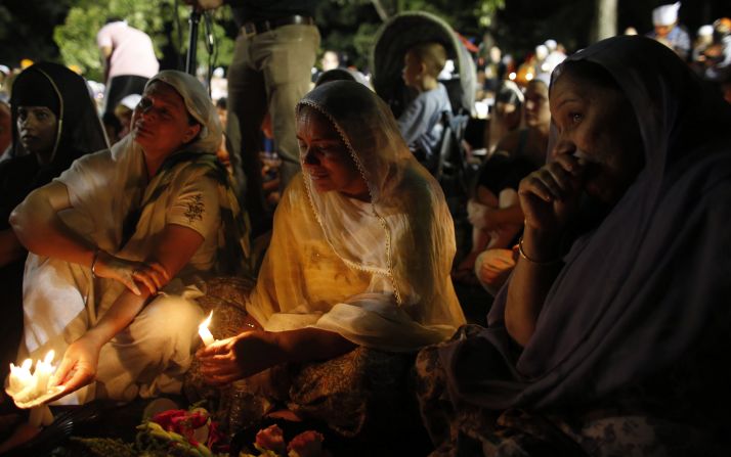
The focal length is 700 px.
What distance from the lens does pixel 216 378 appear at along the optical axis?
107 inches

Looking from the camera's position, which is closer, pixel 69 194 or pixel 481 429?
pixel 481 429

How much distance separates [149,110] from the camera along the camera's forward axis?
137 inches

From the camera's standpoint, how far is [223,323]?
3.21 m

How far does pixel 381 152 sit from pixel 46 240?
5.37 ft

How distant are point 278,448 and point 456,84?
6814mm

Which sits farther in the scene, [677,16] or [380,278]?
[677,16]

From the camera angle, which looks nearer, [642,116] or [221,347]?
[642,116]

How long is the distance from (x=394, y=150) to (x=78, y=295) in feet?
5.42

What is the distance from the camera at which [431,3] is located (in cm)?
2392

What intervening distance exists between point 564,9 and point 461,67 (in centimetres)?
2121

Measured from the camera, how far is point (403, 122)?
660cm

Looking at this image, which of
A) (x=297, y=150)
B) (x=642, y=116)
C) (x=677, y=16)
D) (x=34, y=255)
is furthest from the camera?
(x=677, y=16)

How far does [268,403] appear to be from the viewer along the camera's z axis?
3.06m

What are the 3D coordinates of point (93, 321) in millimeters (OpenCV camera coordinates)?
(-1297, 444, 3338)

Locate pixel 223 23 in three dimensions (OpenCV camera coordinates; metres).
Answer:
(-4.51, -6.54, 22.25)

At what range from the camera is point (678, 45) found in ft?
41.4

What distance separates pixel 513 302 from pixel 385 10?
18.5m

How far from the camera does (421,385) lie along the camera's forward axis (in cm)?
238

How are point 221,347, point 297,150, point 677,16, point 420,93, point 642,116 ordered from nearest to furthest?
point 642,116 < point 221,347 < point 297,150 < point 420,93 < point 677,16

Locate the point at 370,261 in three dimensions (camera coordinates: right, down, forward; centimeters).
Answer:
(2, 14, 295)

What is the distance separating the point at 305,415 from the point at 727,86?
18.7 feet

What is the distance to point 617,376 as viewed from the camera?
1.77 m
